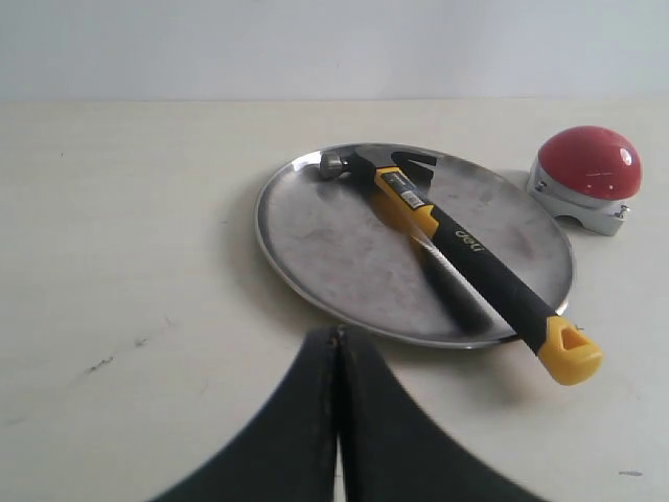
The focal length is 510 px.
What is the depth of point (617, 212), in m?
0.462
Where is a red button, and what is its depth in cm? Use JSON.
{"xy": [591, 159], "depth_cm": 45.5}
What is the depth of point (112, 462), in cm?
25.8
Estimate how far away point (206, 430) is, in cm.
27.7
